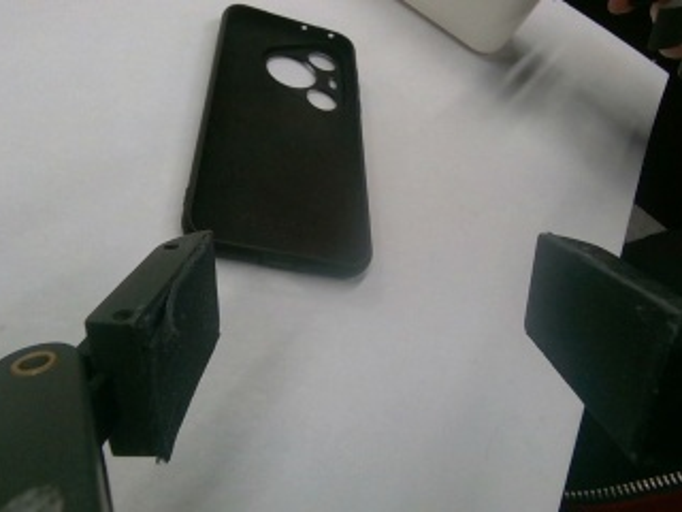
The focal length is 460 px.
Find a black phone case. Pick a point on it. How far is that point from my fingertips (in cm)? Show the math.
Where the fingertips would meet: at (368, 282), depth ≈ 11.2 cm
Black phone case: at (278, 186), depth ≈ 20.7 cm
Ahead = object depth − fingertip depth = 20.7 − 11.2 = 9.5 cm
Right of the fingertips ≈ -3.1 cm
Down from the fingertips ≈ -3.7 cm
Straight-line distance = √(ahead² + right² + down²) = √(9.5² + (-3.1)² + (-3.7)²) = 10.7 cm
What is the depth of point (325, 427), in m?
0.157
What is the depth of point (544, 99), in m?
0.352
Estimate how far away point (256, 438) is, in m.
0.148
